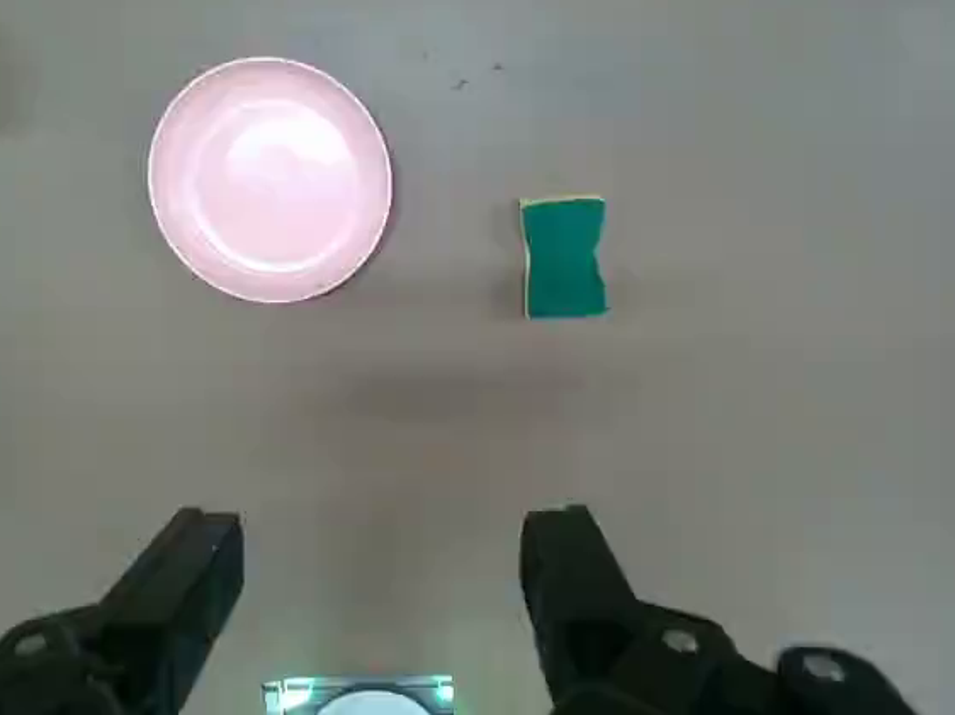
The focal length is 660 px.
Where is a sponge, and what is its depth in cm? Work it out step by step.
Pixel: (565, 257)
Endpoints: (562, 197), (567, 318)
Apparent size = √((567 − 562)² + (318 − 197)²) = 121 px
Actual size ≈ 10.4 cm
Distance from the camera = focal length × actual size ÷ apparent size = 660 × 10.4 ÷ 121 = 56.7 cm
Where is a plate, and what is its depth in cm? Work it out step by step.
Pixel: (271, 180)
Endpoints: (181, 92), (359, 269)
Apparent size = √((359 − 181)² + (269 − 92)²) = 251 px
Actual size ≈ 20.0 cm
Distance from the camera = focal length × actual size ÷ apparent size = 660 × 20.0 ÷ 251 = 52.6 cm
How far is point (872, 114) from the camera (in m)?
0.556
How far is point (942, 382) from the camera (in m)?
0.614
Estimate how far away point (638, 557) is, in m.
0.649
